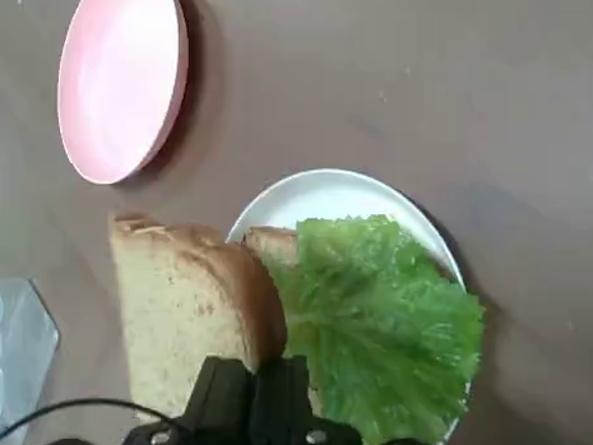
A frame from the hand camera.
| the green lettuce leaf at <379, 320> range from camera | 0.242 meters |
| estimated depth of the small white plate at <366, 189> | 0.278 meters |
| Euclidean the spot at pixel <329, 383>–the small white plate at <366, 189> | 0.107 meters |
| depth to the spot at pixel <26, 145> | 0.611 meters |
| excess range of the spot at pixel <329, 383> relative to the spot at pixel <302, 407> | 0.129 meters |
| the spot at pixel <491, 244> camera depth | 0.249 meters |
| dist the spot at pixel <491, 244> to the spot at pixel <26, 145> | 0.579 meters |
